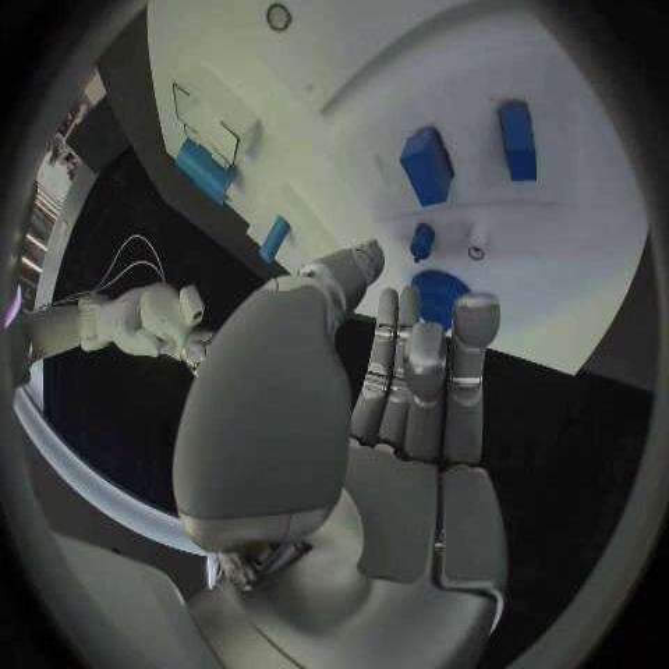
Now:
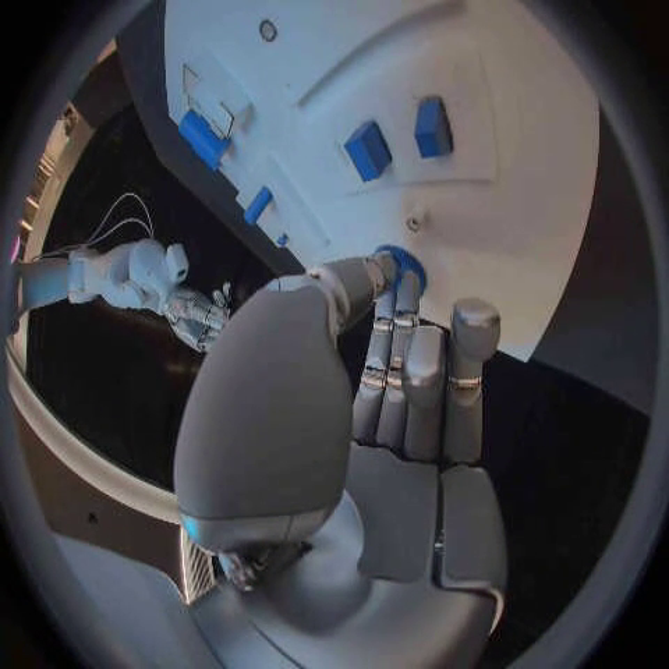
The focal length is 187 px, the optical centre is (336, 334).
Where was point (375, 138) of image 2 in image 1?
[437, 150]
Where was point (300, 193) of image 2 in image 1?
[324, 220]
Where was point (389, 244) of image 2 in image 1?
[435, 271]
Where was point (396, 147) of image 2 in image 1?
[462, 159]
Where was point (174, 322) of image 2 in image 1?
[194, 367]
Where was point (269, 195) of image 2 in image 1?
[286, 226]
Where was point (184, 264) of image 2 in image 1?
[199, 306]
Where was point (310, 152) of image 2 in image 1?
[338, 171]
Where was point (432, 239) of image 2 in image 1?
[490, 264]
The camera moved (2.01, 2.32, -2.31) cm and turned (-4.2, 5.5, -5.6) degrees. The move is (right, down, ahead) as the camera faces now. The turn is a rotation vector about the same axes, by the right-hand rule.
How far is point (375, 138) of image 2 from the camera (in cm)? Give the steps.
Match in image 1: (437, 150)
Lens distortion: too large to triangulate
Depth ≈ 7.5 cm
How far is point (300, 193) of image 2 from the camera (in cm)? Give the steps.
Match in image 1: (324, 220)
Lens distortion: too large to triangulate
Depth ≈ 16.8 cm
